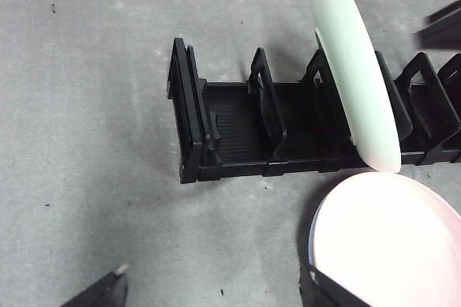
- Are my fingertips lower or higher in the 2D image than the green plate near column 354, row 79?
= lower
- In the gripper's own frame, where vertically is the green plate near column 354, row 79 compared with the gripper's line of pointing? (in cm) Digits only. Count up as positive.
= 5.3
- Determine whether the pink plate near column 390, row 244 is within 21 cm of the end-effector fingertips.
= no
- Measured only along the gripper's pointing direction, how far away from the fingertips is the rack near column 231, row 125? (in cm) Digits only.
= 30.1
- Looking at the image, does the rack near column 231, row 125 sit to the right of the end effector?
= yes
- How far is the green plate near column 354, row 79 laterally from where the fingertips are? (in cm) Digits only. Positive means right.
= 11.0
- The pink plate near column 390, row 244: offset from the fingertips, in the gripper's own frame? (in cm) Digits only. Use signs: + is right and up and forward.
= [19.0, -12.1, 24.1]
